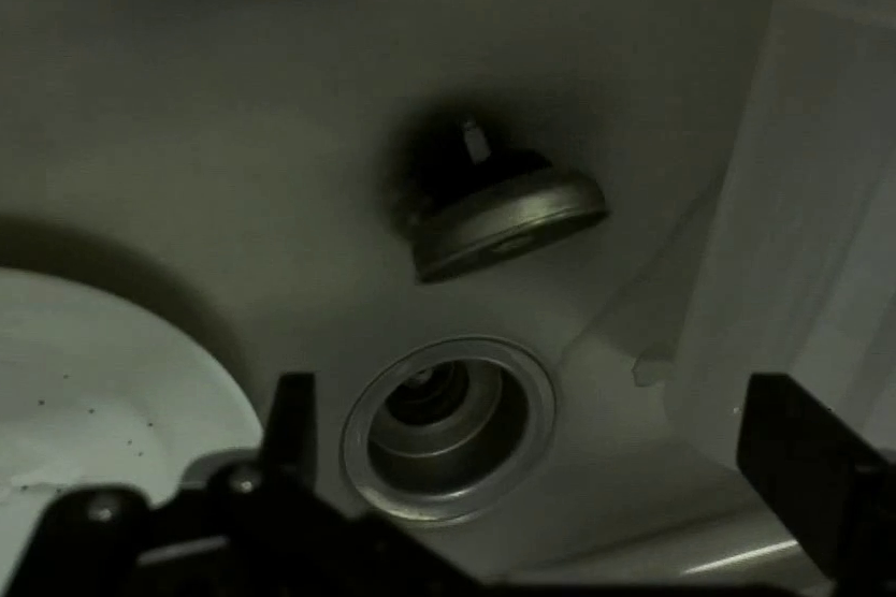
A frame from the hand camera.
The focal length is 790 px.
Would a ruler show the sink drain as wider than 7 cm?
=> yes
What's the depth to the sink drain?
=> approximately 40.6 cm
